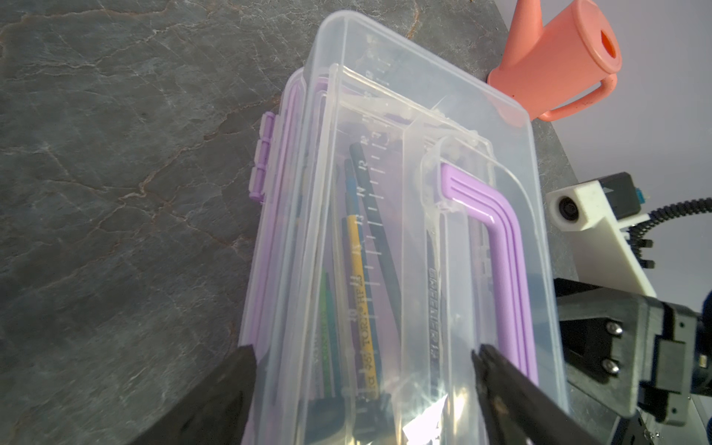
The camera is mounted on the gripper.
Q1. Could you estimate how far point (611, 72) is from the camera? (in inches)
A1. The depth is 11.3 inches.

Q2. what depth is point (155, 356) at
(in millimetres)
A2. I'd say 153 millimetres.

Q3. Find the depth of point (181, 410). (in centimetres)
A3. Looks like 6.4 centimetres.

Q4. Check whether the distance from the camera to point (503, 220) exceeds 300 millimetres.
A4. no

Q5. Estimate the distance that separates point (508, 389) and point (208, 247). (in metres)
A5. I get 0.185 metres.

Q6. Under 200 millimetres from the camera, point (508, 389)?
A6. yes

